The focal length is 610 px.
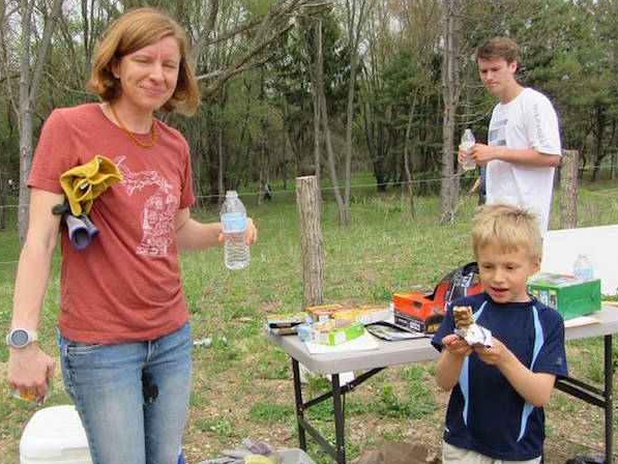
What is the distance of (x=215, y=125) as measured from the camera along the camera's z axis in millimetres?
32691

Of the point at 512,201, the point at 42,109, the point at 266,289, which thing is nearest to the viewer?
the point at 512,201

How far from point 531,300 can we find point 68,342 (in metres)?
1.57

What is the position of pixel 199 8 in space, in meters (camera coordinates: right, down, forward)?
(-4.65, -9.45, 25.91)

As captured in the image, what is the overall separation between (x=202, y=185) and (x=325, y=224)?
567 inches

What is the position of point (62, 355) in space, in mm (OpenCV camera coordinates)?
(-729, 366, 1796)

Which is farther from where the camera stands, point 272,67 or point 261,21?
point 272,67

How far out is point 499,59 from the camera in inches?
136

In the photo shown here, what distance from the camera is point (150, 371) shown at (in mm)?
1930

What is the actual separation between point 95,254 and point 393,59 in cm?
3161

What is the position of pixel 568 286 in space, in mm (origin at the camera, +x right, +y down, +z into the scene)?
(1163, 244, 2725)

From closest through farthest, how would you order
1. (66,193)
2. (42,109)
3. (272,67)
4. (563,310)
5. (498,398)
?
1. (66,193)
2. (498,398)
3. (563,310)
4. (42,109)
5. (272,67)

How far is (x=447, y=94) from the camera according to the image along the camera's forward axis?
628 inches

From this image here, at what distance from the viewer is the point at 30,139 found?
38.3 feet

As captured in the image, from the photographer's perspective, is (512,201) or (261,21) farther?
(261,21)

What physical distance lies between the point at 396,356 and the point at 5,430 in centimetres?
283

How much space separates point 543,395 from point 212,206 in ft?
94.7

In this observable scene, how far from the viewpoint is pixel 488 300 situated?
7.32 feet

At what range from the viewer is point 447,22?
627 inches

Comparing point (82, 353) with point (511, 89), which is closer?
point (82, 353)

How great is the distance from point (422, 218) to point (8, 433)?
53.2 ft

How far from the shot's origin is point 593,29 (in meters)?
31.5

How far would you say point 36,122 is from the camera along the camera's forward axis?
27.9m
